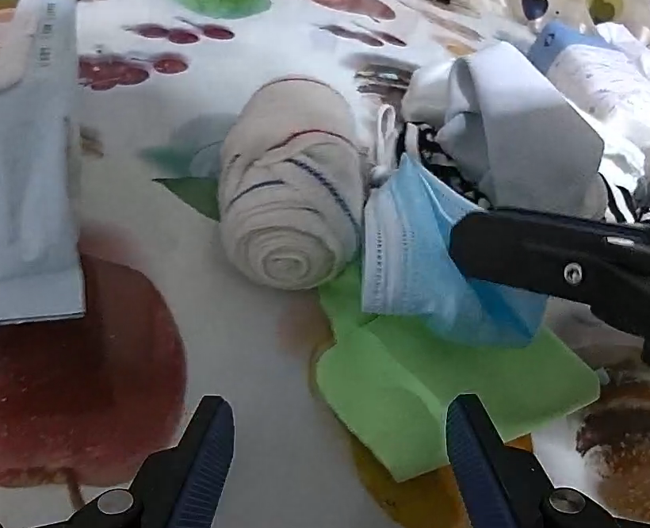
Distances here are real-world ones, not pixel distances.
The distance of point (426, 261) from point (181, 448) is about 3.2 in.
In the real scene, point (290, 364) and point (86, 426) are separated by 2.5 in, point to point.
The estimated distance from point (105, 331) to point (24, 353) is 1.1 in.
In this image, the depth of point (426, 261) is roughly 5.2 in.
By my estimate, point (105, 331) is 5.4 in from the camera.
